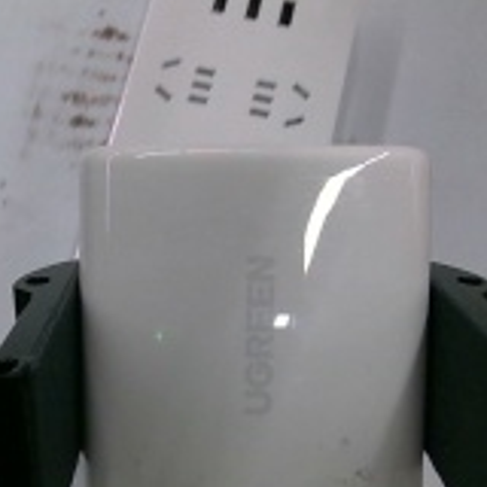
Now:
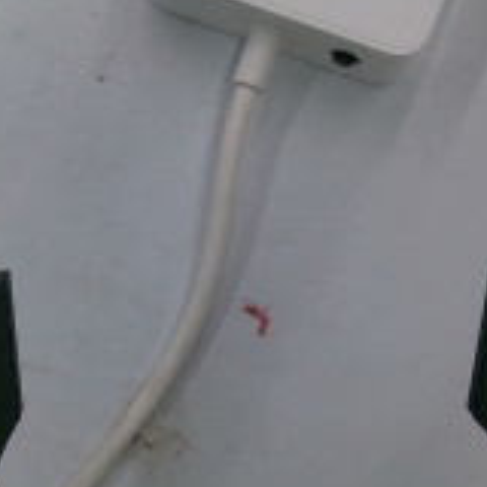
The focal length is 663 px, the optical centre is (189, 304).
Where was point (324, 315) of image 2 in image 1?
out of view
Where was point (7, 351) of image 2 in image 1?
on the gripper
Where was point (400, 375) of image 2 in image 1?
out of view
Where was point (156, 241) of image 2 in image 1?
out of view
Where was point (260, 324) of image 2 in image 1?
out of view
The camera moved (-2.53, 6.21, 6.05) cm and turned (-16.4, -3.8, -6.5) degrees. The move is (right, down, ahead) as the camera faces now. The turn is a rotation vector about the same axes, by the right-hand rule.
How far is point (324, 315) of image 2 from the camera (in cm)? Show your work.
Match in image 1: out of view, so can't triangulate
Depth by eye ~ 21.4 cm
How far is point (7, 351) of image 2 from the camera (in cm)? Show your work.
Match in image 1: it moves with the camera, so can't triangulate
Depth by eye ~ 11.1 cm
